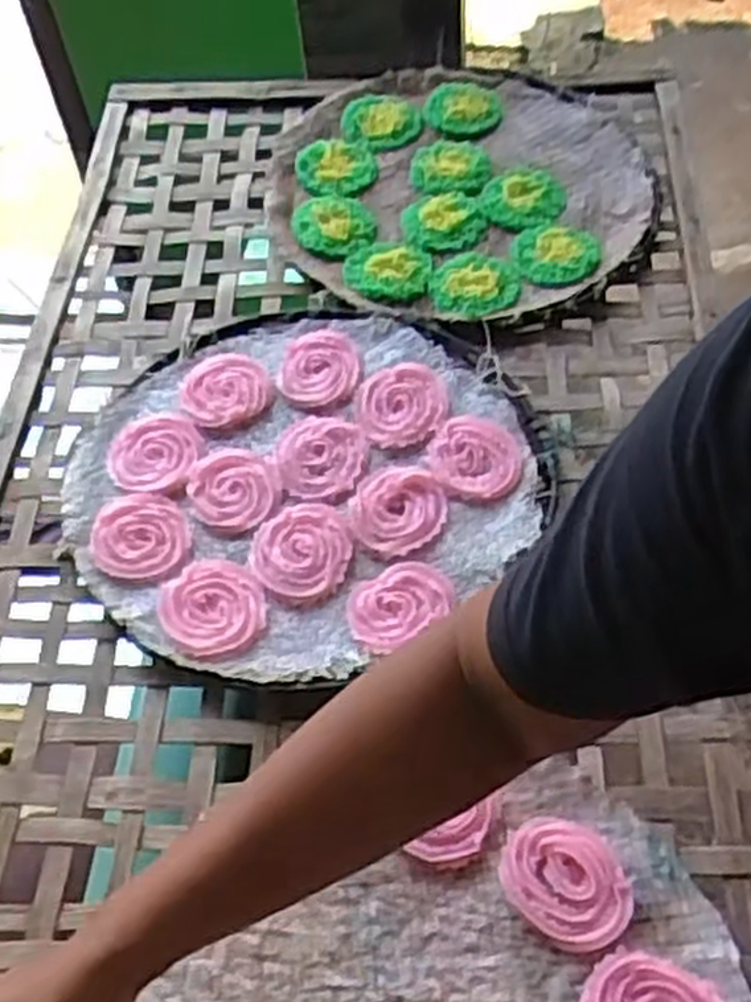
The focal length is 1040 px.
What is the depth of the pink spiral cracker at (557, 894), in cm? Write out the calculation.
Edges: (565, 819), (565, 951)
Actual size ≈ 8.1 cm
Size in the image = 951 - 819 = 132 px
Distance from the camera = focal length × actual size / size in the image = 1040 × 8.1 / 132 = 63.8 cm
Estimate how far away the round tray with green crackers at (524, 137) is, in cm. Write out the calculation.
Edges: (265, 186), (657, 206)
Actual size ≈ 37.7 cm
Size in the image = √((657 - 265)² + (206 - 186)²) = 393 px
Distance from the camera = focal length × actual size / size in the image = 1040 × 37.7 / 393 = 99.8 cm
